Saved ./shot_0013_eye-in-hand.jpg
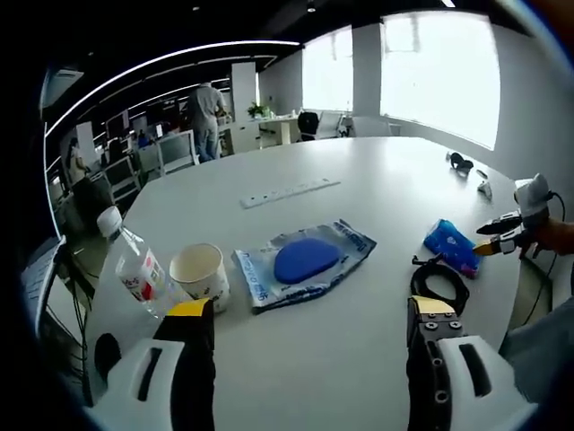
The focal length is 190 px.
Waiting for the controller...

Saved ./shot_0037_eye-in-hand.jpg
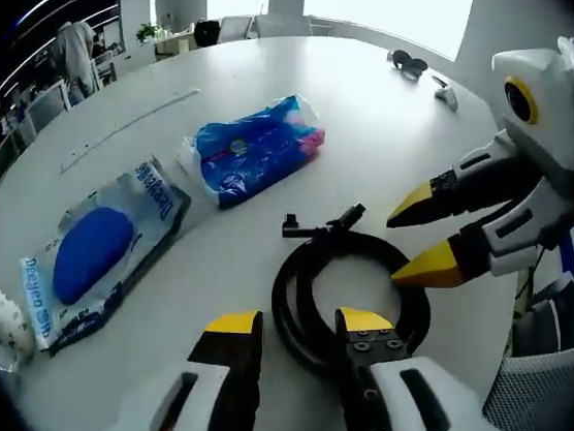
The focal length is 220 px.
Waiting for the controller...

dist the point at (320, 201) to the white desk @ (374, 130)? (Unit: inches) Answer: 6.7 in
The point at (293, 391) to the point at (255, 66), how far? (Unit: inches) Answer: 23.2 in
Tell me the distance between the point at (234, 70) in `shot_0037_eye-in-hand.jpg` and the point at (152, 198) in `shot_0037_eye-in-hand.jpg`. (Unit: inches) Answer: 16.4 in
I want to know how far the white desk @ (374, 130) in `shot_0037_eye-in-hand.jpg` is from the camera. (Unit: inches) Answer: 10.9 in
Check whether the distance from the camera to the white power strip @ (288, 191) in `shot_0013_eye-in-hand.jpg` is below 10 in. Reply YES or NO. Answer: NO
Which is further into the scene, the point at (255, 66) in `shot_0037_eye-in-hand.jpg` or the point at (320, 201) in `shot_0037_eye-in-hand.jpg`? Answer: The point at (255, 66) in `shot_0037_eye-in-hand.jpg`
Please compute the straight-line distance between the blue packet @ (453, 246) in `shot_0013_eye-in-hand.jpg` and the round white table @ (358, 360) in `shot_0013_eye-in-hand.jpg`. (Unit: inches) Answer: 10.8 in
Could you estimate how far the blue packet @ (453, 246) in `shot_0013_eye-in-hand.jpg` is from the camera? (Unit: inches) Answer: 11.0 in
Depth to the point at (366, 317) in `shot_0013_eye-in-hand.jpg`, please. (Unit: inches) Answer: 8.6 in
